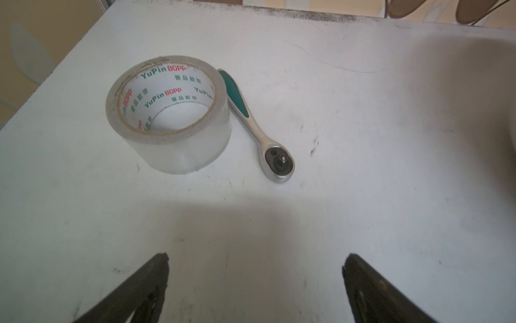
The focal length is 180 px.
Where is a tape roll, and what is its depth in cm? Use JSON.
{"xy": [167, 111], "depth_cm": 19.9}
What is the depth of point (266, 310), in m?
0.12
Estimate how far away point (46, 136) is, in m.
0.18
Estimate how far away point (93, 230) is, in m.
0.14
